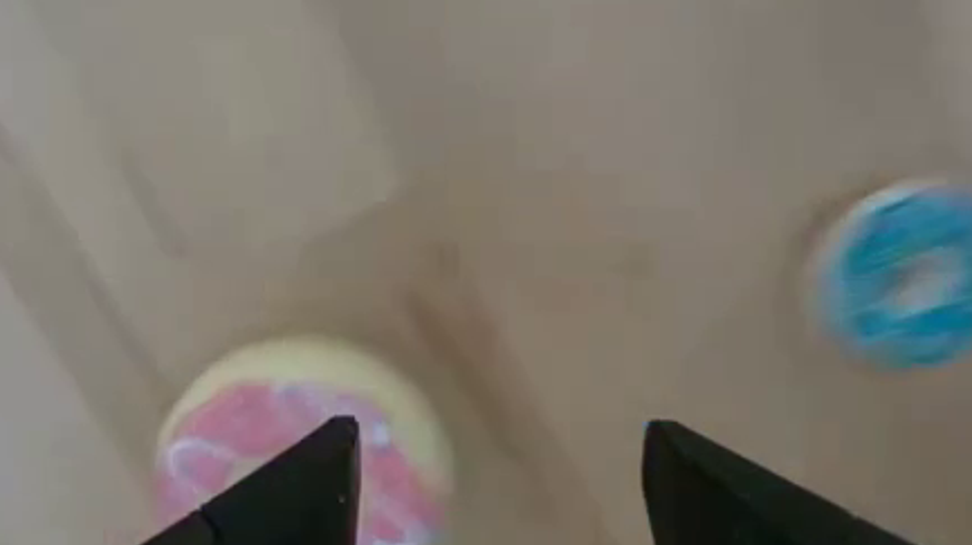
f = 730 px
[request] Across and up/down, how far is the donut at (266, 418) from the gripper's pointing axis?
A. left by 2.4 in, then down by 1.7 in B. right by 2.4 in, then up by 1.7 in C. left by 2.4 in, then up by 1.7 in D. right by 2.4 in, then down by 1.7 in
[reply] A
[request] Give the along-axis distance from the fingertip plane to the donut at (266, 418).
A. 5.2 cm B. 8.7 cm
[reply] B
